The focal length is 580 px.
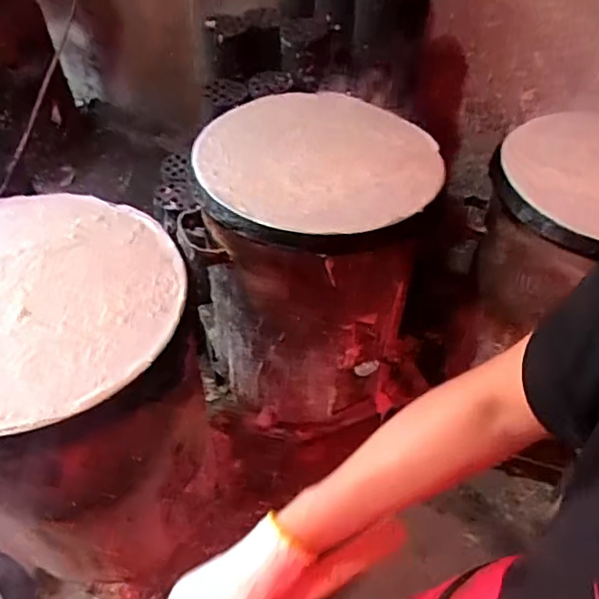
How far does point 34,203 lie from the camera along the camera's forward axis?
81.3cm

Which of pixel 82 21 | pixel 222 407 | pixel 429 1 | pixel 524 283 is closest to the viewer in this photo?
pixel 524 283

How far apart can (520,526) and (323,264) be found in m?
0.890

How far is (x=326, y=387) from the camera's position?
3.531 feet

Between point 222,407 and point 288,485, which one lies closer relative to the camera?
point 288,485

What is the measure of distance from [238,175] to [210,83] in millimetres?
626

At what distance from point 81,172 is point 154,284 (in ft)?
5.747

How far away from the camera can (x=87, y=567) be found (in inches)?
34.80

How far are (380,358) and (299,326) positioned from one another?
0.720ft

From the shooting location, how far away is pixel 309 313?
913 millimetres

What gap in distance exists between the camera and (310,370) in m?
1.028

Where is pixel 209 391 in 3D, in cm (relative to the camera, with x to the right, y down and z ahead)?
(-24.8, 25.4, 159.1)

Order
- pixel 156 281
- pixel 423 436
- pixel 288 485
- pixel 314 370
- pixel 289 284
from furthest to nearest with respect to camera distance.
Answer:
pixel 288 485 → pixel 314 370 → pixel 289 284 → pixel 156 281 → pixel 423 436

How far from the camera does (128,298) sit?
2.281 ft

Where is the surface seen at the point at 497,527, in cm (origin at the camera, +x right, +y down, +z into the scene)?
(46.1, 53.0, 131.3)

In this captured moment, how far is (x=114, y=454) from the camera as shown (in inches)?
27.55

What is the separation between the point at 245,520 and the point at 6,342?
902 mm

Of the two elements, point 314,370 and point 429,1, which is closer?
point 314,370

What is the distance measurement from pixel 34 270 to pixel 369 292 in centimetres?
49.4

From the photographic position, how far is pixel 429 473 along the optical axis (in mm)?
437

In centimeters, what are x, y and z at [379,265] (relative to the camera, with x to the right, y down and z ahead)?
(12.4, -5.1, 89.9)

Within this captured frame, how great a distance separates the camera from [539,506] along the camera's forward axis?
52.07 inches

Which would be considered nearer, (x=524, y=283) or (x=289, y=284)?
(x=289, y=284)
